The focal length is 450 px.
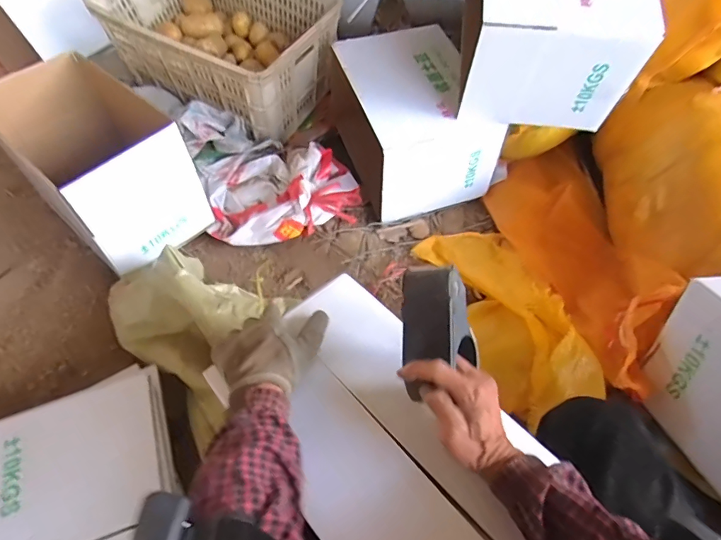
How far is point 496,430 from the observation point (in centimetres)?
44.9

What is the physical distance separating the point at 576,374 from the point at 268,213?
0.709 meters

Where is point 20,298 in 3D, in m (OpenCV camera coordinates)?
(-0.738, 0.062, 0.967)

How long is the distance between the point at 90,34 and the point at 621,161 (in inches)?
59.39

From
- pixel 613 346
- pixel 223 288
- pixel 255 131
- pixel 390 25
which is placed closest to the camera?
pixel 613 346

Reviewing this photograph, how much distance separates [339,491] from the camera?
479mm

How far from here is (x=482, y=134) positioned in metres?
0.991

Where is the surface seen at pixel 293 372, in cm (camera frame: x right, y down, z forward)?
(-7.8, 11.8, 51.6)

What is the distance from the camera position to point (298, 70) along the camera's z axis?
114.9 cm

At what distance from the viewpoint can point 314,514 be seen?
1.550 feet

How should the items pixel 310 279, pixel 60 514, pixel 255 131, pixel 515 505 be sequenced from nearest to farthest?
pixel 515 505 < pixel 60 514 < pixel 310 279 < pixel 255 131

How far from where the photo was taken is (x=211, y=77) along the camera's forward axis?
110.4cm

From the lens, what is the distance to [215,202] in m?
1.111

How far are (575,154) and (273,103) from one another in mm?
820

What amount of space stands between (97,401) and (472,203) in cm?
93.1

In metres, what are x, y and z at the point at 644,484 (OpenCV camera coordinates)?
(0.330, 0.249, 0.519)

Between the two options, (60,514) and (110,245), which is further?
(110,245)

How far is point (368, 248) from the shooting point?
1.034 metres

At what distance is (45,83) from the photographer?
97.6cm

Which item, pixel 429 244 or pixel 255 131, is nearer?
pixel 429 244

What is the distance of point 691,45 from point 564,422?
86.2 centimetres

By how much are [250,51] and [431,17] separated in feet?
1.737

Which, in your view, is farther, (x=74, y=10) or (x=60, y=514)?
(x=74, y=10)
